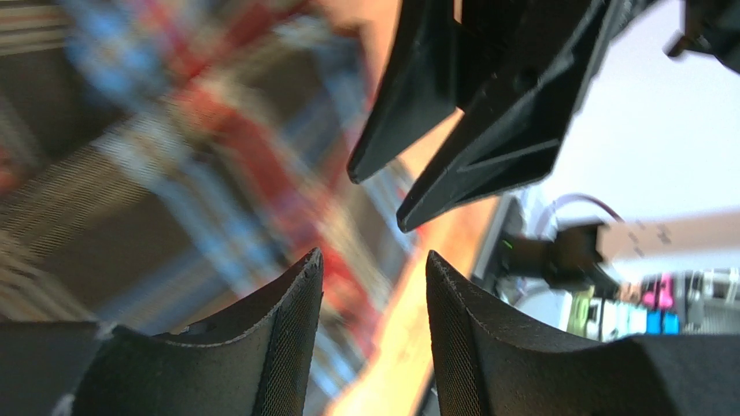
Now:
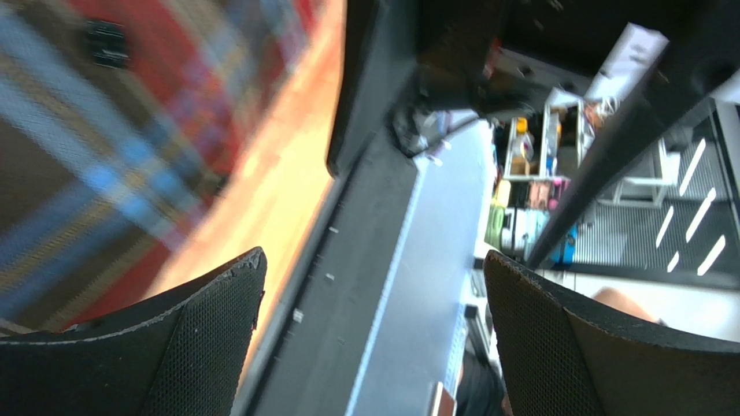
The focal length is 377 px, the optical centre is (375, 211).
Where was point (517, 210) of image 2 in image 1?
[604, 302]
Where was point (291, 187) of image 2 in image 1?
[412, 371]
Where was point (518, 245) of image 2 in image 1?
[606, 340]
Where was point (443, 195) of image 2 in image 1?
hidden
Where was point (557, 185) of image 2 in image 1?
[651, 281]
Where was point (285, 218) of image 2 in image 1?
[407, 393]
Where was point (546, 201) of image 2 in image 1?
[638, 294]
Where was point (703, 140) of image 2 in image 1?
out of view
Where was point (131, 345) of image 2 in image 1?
on the gripper
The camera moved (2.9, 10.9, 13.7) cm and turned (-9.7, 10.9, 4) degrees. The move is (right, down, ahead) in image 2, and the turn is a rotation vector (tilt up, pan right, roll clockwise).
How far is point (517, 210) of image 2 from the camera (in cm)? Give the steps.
In image 1: (604, 302)
Lens distortion: small
Without the rotation = (604, 302) rotated by (9.7, -10.9, -4) degrees = (514, 219)
Disparity in y = 219 - 210 = 9 px, too small to triangulate
Depth ≈ 399.6 cm
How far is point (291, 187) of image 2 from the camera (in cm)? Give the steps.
In image 1: (412, 371)
Lens distortion: small
Without the rotation = (412, 371) rotated by (9.7, -10.9, -4) degrees = (348, 299)
Disparity in y = 299 - 187 = 112 px
Pixels from centre = 299 - 211 = 88 px
Depth = (focal length * move down - pixels from centre * move ahead) / disparity = (377 * 10.9 - 88 * 13.7) / 112 = (4109.3 - 1205.6) / 112 = 2903.7 / 112 = 25.9 cm
